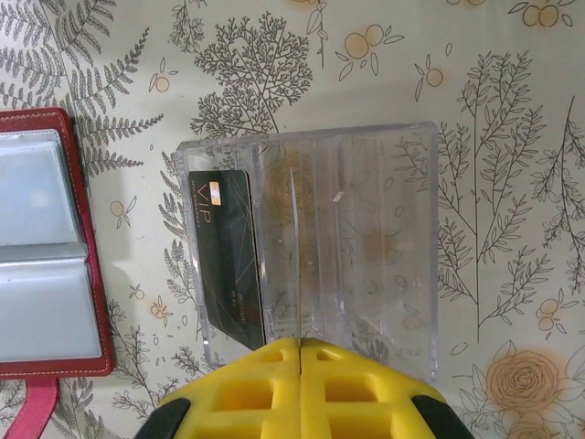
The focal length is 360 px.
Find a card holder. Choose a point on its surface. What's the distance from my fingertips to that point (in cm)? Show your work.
Where the fingertips would meet: at (299, 355), depth ≈ 9.3 cm
Card holder: at (53, 320), depth ≈ 20.8 cm
Ahead = object depth - fingertip depth = 20.8 - 9.3 = 11.5 cm
Right of the fingertips ≈ -14.4 cm
Down from the fingertips ≈ 2.4 cm
Distance = √(ahead² + right² + down²) = √(11.5² + (-14.4)² + 2.4²) = 18.6 cm
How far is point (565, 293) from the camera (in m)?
0.20
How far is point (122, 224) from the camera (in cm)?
20.3
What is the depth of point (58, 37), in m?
0.19
